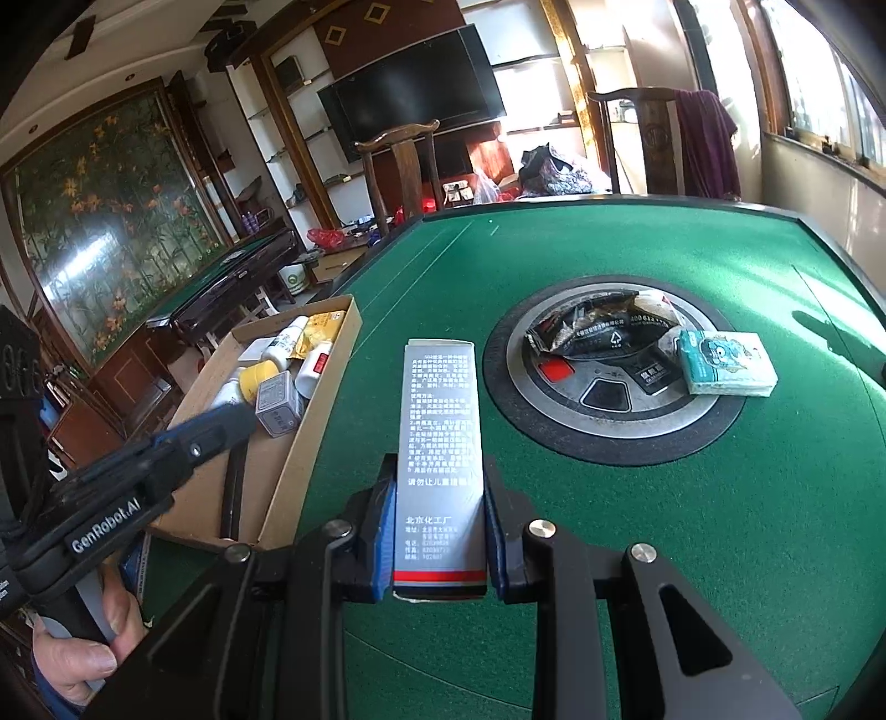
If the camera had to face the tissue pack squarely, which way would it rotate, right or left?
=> right
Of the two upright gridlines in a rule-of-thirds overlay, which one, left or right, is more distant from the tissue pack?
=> left
